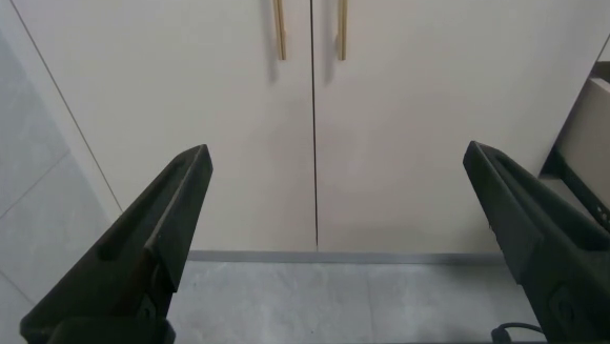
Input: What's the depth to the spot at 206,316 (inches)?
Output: 31 inches
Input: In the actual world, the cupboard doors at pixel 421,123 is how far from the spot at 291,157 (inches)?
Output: 9 inches
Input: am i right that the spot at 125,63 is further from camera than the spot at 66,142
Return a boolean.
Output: false
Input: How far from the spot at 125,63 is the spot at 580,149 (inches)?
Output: 28 inches
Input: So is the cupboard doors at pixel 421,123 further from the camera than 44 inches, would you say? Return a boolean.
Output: false
